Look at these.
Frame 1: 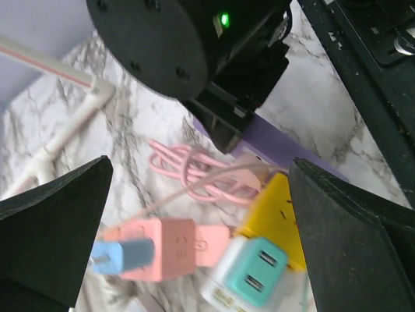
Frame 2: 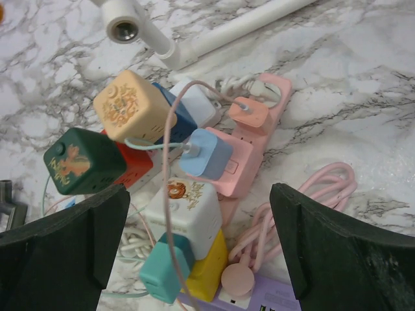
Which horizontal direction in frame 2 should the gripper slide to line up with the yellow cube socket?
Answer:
left
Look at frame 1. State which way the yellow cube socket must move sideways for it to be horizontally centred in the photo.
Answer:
left
